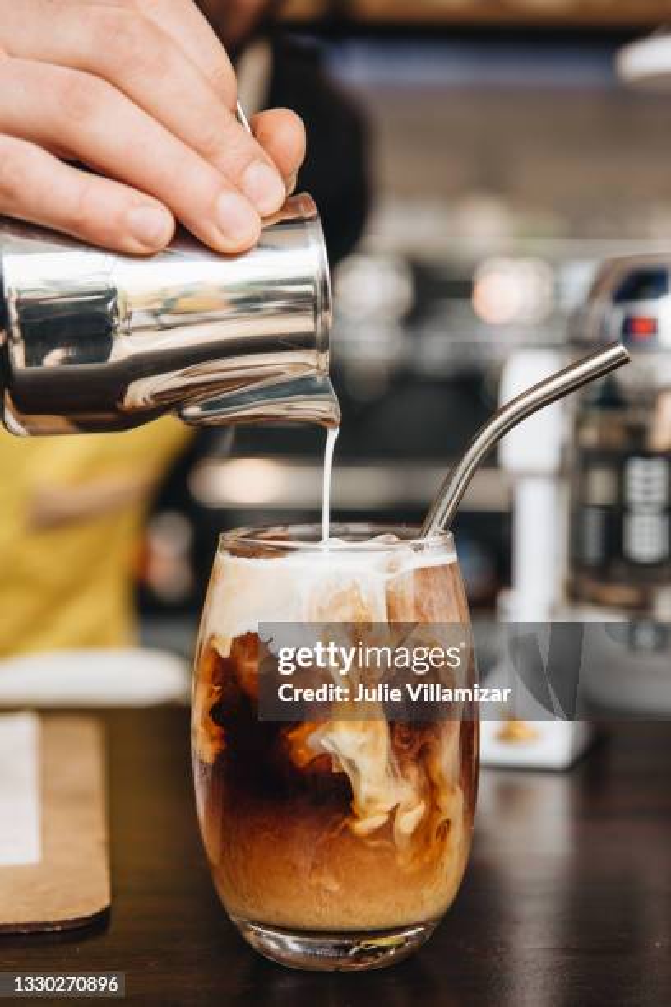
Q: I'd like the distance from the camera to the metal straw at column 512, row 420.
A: 57.0 cm
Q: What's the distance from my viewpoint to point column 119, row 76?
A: 57.9 cm
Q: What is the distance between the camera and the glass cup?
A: 54.5 cm
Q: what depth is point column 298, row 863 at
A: 54.6 cm
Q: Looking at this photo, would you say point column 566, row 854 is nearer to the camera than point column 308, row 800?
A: Nope
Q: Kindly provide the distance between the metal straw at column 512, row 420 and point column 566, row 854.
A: 15.2 cm
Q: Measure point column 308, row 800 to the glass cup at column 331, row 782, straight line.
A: 0.8 cm
